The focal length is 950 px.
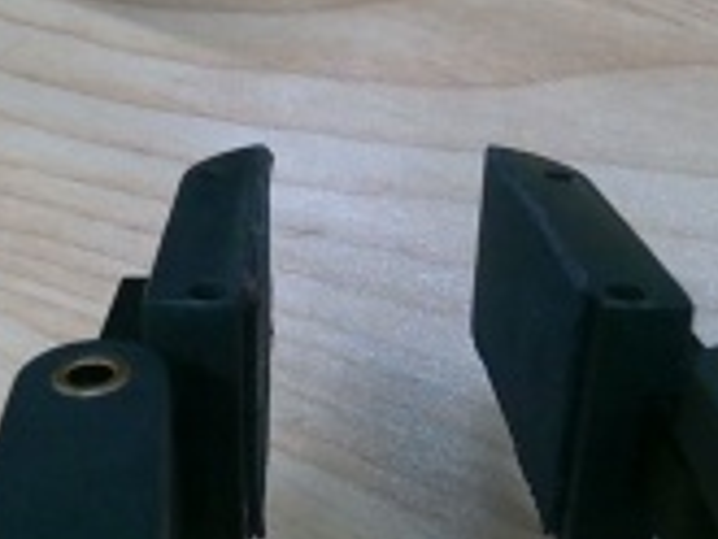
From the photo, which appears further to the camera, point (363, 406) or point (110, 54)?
point (110, 54)

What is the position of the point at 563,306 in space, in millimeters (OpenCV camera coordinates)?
(17, 3, 79)

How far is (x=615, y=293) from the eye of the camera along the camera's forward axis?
0.250 feet

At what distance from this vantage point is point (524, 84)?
0.146 meters

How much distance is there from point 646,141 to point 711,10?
0.090 ft

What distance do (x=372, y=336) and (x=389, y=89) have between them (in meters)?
0.042

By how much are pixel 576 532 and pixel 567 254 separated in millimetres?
23

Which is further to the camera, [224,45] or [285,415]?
[224,45]

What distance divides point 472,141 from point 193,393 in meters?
0.079

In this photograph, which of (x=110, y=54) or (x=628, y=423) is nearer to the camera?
(x=628, y=423)

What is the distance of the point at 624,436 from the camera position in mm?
78

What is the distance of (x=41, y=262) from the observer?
0.141 metres

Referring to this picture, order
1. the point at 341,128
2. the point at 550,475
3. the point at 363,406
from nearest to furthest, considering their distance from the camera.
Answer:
the point at 550,475
the point at 363,406
the point at 341,128

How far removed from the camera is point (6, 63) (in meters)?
0.161

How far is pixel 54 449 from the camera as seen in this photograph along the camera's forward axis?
0.203 feet

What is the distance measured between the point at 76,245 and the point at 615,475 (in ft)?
0.299

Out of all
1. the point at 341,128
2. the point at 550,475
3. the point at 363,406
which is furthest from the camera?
the point at 341,128

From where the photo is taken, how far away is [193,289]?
0.075m

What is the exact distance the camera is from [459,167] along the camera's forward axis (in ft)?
0.462

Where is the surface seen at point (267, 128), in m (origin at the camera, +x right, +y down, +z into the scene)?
(-0.015, -0.022, 0.148)

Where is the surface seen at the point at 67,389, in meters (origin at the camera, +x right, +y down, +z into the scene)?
(-0.021, 0.009, 0.068)

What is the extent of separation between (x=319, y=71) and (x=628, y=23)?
0.162 ft

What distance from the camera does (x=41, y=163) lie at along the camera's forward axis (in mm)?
150
